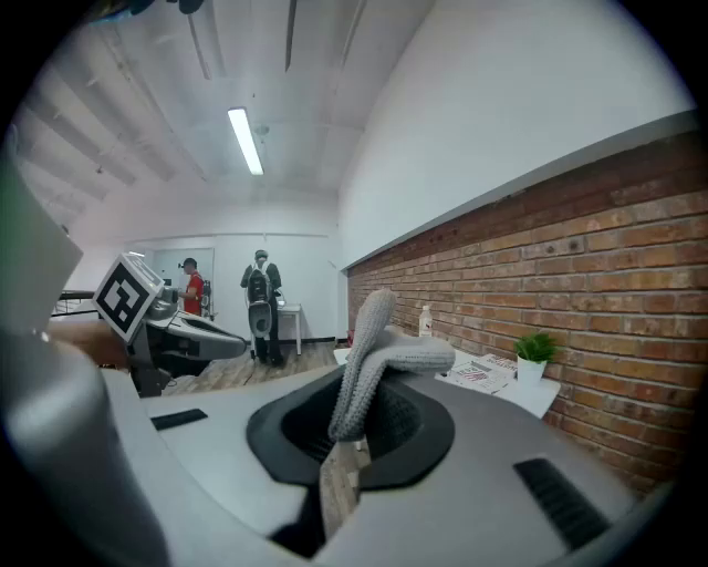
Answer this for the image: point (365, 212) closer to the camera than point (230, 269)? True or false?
True
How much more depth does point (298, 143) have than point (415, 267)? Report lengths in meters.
Roughly 0.92 m
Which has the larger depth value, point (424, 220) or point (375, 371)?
Point (424, 220)
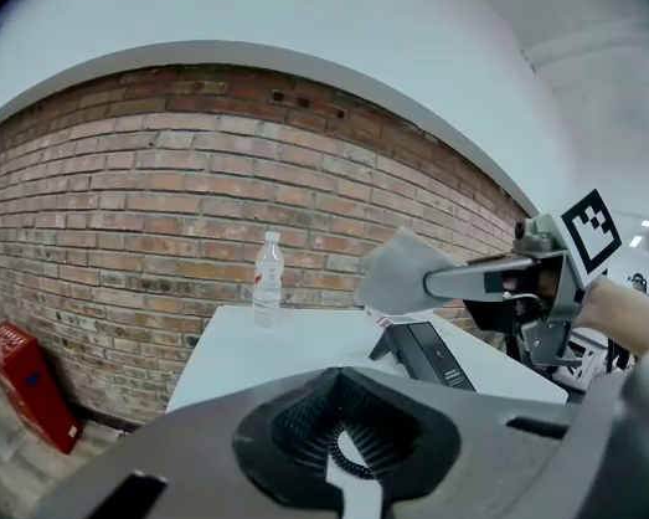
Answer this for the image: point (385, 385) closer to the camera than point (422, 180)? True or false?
True
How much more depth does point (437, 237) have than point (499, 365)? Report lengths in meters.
Roughly 0.36 m
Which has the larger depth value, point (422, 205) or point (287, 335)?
Point (422, 205)
